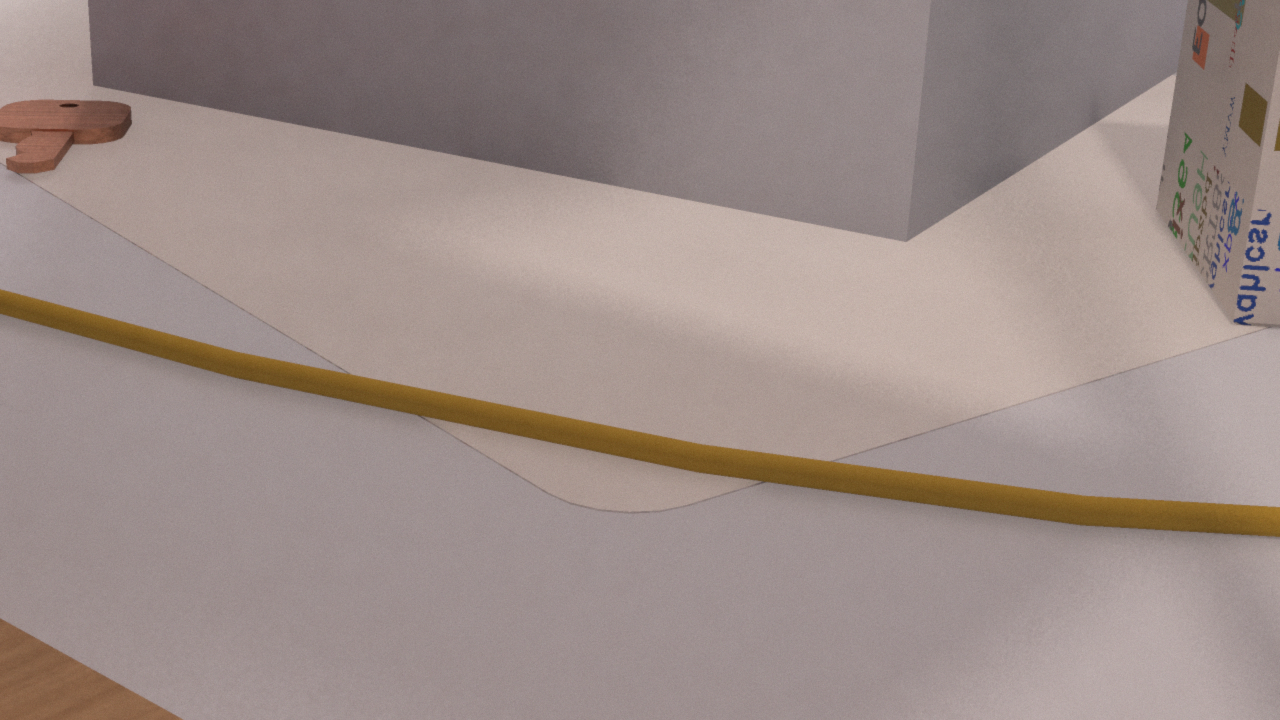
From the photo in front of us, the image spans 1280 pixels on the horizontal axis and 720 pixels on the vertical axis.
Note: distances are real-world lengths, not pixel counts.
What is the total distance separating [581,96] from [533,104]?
11 millimetres

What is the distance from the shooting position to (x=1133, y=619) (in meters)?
0.197

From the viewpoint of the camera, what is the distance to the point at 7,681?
0.144 m

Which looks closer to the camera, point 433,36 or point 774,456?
point 774,456

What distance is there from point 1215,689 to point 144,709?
0.106m

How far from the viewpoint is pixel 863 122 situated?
1.065 ft

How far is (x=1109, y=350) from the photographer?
277mm

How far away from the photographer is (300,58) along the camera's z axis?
38.4cm

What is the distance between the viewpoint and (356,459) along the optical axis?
8.93 inches

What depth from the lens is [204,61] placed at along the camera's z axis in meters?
0.397

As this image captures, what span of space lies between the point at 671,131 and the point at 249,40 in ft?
0.340

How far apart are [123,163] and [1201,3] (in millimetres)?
206

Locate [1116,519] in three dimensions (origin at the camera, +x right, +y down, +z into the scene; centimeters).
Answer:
(5.7, 1.9, 21.6)

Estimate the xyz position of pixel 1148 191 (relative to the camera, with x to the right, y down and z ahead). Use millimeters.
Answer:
(104, -34, 370)

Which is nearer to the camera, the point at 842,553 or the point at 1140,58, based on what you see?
the point at 842,553

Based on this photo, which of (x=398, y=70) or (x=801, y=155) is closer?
(x=801, y=155)

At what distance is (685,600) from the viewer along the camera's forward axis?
196mm
